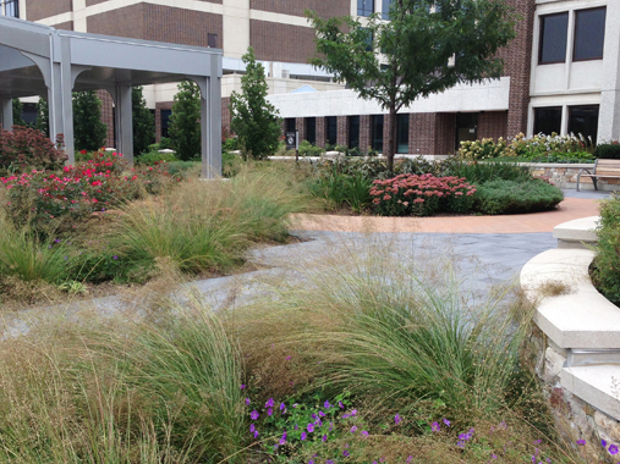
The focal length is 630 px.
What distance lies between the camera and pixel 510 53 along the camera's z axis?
24204 millimetres

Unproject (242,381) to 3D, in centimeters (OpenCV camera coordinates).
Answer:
(-34, 76, 323)

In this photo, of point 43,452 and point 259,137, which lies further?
point 259,137

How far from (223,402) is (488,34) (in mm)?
11378

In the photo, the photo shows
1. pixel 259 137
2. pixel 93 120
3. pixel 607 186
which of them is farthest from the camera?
pixel 93 120

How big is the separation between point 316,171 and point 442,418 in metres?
9.98

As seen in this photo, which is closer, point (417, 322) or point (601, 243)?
point (417, 322)

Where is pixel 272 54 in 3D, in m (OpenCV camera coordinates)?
(-2.60, -12.19, 43.31)

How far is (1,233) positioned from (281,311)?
10.6ft

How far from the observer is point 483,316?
349cm

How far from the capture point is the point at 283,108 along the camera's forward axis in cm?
3554

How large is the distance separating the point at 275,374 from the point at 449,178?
914cm

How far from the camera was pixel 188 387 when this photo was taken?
2.91 metres

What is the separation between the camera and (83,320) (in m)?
3.35

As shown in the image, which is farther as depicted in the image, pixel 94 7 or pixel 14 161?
pixel 94 7

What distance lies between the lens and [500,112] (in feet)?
85.0

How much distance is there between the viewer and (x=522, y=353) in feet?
11.3

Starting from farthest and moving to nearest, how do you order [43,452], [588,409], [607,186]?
[607,186] > [588,409] > [43,452]

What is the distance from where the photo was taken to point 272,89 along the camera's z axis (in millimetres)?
39042

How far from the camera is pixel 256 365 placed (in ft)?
10.6

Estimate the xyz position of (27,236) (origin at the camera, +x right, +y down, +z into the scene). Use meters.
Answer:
(-2.85, 0.04, 6.40)

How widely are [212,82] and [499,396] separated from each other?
14549mm

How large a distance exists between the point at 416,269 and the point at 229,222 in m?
3.02
